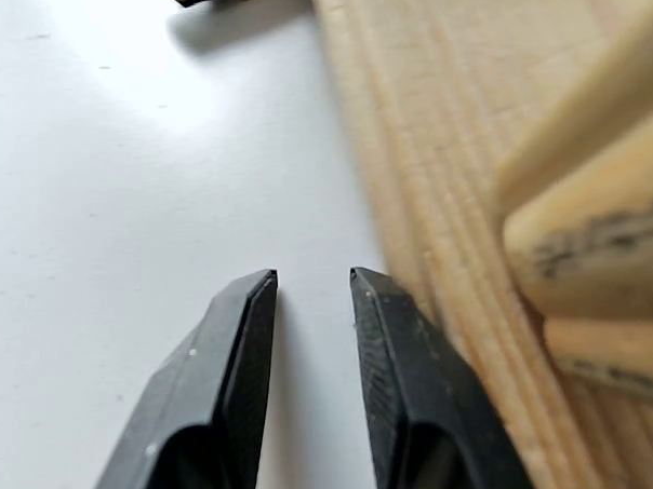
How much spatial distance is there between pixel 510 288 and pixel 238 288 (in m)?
0.069

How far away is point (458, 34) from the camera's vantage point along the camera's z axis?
4.39 inches

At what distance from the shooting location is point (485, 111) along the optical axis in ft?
0.323

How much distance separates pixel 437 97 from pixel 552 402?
0.287ft

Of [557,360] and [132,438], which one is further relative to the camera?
[557,360]

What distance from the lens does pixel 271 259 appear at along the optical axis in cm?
10.5

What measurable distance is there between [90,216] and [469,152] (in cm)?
12.5

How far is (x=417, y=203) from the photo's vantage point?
9.3 centimetres

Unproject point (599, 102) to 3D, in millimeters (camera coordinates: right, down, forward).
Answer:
(51, -26, 62)

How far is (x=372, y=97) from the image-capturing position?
4.20 inches

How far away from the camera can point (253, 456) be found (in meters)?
0.067

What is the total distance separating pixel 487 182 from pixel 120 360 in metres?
0.115

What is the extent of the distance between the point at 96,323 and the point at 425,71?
12.9 centimetres

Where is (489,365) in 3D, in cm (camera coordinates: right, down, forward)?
(3.8, 2.8, 7.6)

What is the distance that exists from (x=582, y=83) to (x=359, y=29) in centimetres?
7.7

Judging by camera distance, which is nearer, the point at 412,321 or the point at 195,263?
the point at 412,321

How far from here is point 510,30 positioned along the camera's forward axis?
4.42 inches

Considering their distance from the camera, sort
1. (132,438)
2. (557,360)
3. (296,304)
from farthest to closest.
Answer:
(296,304)
(557,360)
(132,438)

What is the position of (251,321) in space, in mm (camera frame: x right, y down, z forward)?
(-17, 17, 73)

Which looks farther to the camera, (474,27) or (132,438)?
(474,27)

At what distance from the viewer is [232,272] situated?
4.10 inches

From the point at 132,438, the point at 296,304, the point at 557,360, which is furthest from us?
the point at 296,304

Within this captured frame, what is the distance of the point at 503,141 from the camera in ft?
0.303
